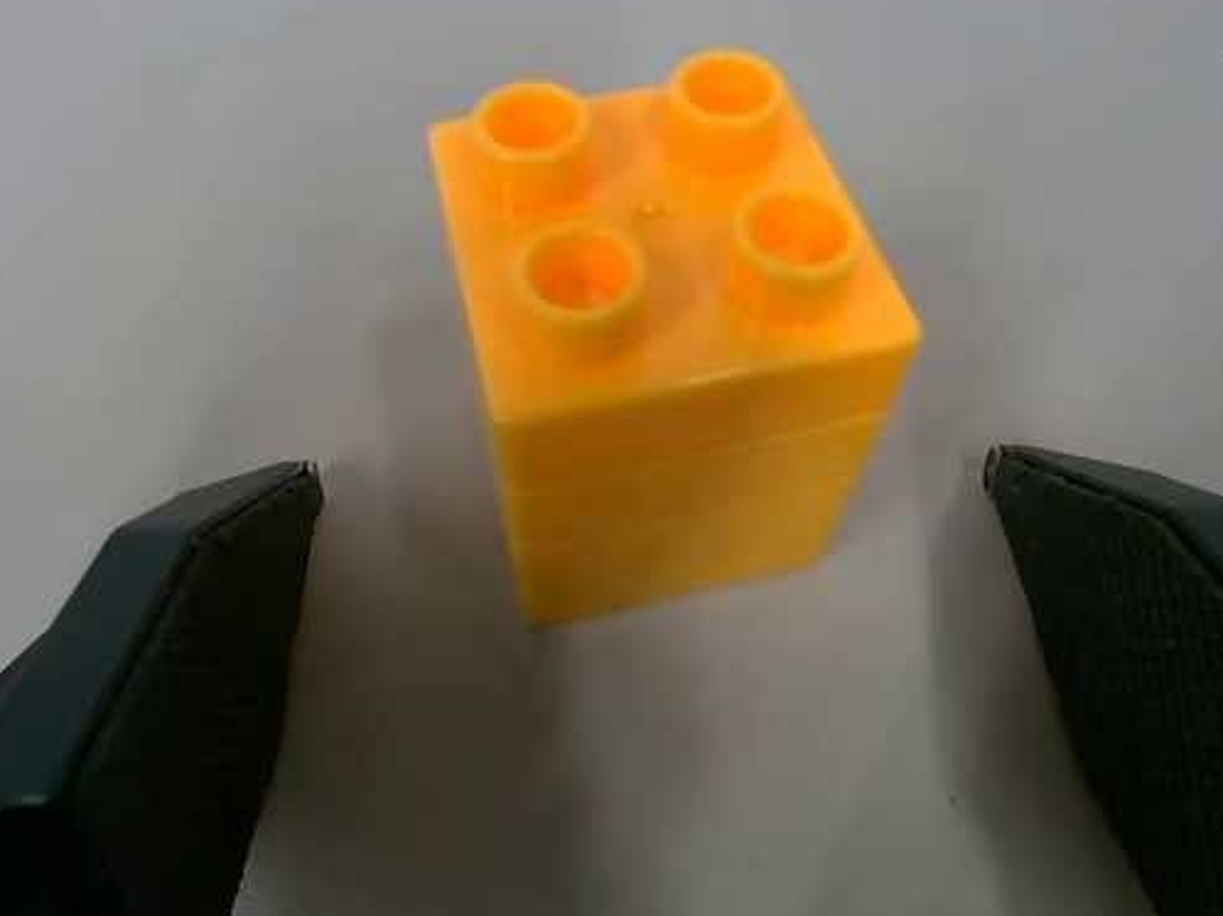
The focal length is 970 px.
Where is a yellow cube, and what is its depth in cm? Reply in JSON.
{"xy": [669, 327], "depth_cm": 7.4}
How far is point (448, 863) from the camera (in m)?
0.085
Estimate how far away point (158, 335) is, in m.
0.115
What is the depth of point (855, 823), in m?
0.086
